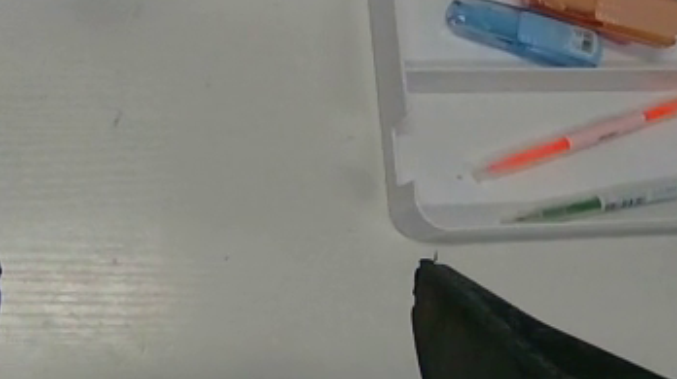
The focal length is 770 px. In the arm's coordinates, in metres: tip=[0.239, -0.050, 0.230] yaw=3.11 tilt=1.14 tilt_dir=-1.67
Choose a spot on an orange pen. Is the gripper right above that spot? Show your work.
Orange pen: at (613, 127)
Where the gripper would land: (154, 336)
Error right in the image ≈ 0.242 m
Error up in the image ≈ 0.113 m
Image right, in the arm's axes = (cos(yaw), sin(yaw)) = (cos(3.11), sin(3.11)) = (-1.000, 0.032)
Image up, in the arm's axes = (-sin(yaw), cos(yaw)) = (-0.032, -1.000)
Move = error right · image right + error up · image up = 0.242 · (-1.000, 0.032) + 0.113 · (-0.032, -1.000) = (-0.246, -0.105) m
Goal = tip + move = (0.239, -0.050) + (-0.246, -0.105) = (-0.007, -0.155) m
Distance to move = √((-0.246)² + (-0.105)²) = 0.267 m
Lined up (within 0.02 m)? 0.267 ≥ 0.02, so no
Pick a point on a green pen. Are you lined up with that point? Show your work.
Green pen: at (674, 189)
Where the gripper would land: (154, 336)
Error right in the image ≈ 0.275 m
Error up in the image ≈ 0.080 m
Image right, in the arm's axes = (cos(yaw), sin(yaw)) = (cos(3.11), sin(3.11)) = (-1.000, 0.032)
Image up, in the arm's axes = (-sin(yaw), cos(yaw)) = (-0.032, -1.000)
Move = error right · image right + error up · image up = 0.275 · (-1.000, 0.032) + 0.080 · (-0.032, -1.000) = (-0.278, -0.071) m
Goal = tip + move = (0.239, -0.050) + (-0.278, -0.071) = (-0.039, -0.121) m
Distance to move = √((-0.278)² + (-0.071)²) = 0.287 m
Lined up (within 0.02 m)? 0.287 ≥ 0.02, so no
